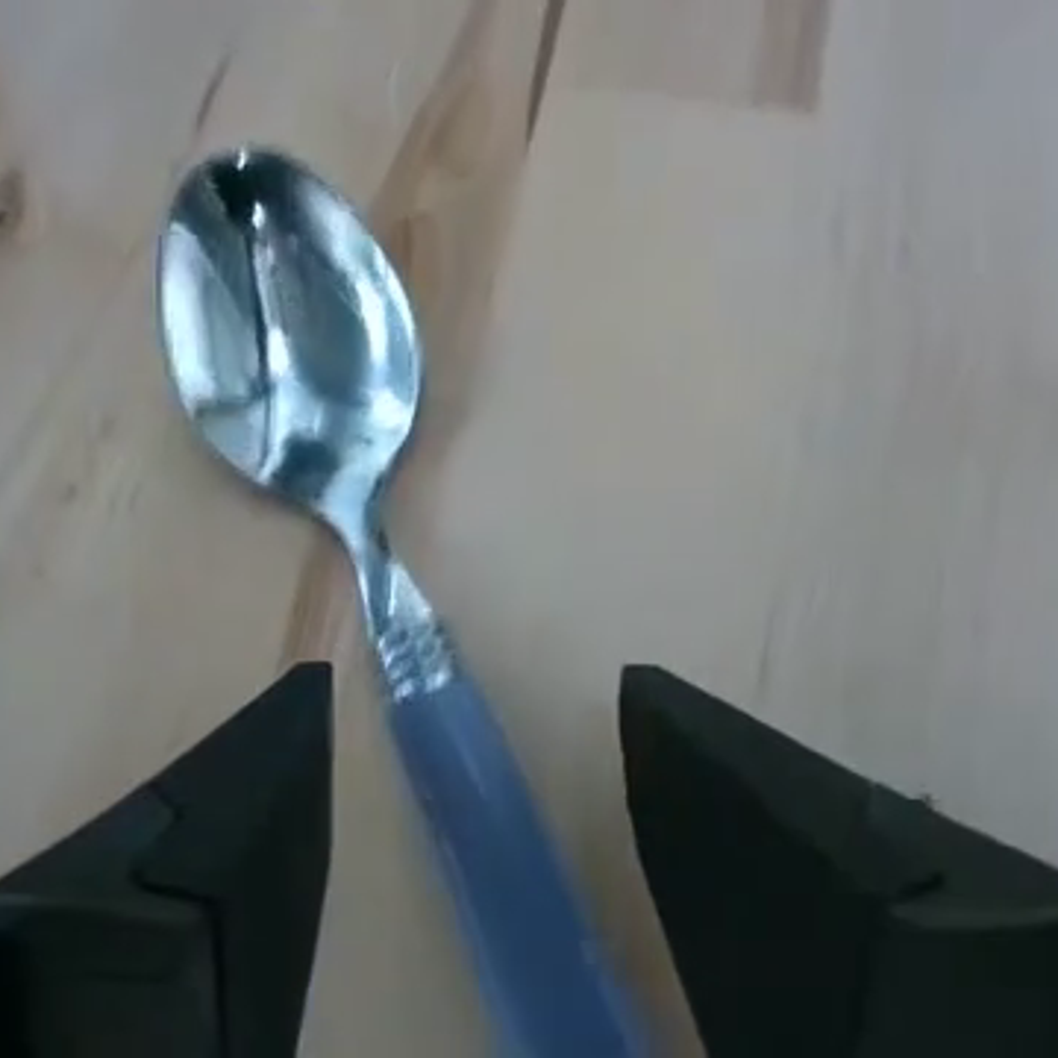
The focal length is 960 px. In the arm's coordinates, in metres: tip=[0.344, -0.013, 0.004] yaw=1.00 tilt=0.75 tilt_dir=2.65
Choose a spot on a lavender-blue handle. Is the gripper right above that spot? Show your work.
Lavender-blue handle: at (445, 739)
Where the gripper would land: (481, 718)
Offset right in the picture ≈ -0.004 m
Offset up in the picture ≈ -0.003 m
Picture right, in the arm's axes = (cos(yaw), sin(yaw)) = (cos(1.00), sin(1.00)) = (0.540, 0.841)
Picture up, in the arm's axes = (-sin(yaw), cos(yaw)) = (-0.841, 0.540)
Move = offset right * picture right + offset up * picture up = -0.004 * (0.540, 0.841) + (-0.003) * (-0.841, 0.540) = (0.000, -0.005) m
Goal = tip + move = (0.344, -0.013) + (0.000, -0.005) = (0.344, -0.018) m
Length of the move = sqrt(0.000^2 + (-0.005)^2) = 0.005 m
Lined up (within 0.02 m)? 0.005 < 0.02, so yes
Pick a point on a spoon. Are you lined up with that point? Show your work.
Spoon: at (289, 327)
Where the gripper would land: (481, 718)
Offset right in the picture ≈ -0.025 m
Offset up in the picture ≈ 0.053 m
Picture right, in the arm's axes = (cos(yaw), sin(yaw)) = (cos(1.00), sin(1.00)) = (0.540, 0.841)
Picture up, in the arm's axes = (-sin(yaw), cos(yaw)) = (-0.841, 0.540)
Move = offset right * picture right + offset up * picture up = -0.025 * (0.540, 0.841) + 0.053 * (-0.841, 0.540) = (-0.058, 0.008) m
Goal = tip + move = (0.344, -0.013) + (-0.058, 0.008) = (0.286, -0.005) m
Length of the move = sqrt((-0.058)^2 + 0.008^2) = 0.059 m
Lined up (within 0.02 m)? 0.059 >= 0.02, so no
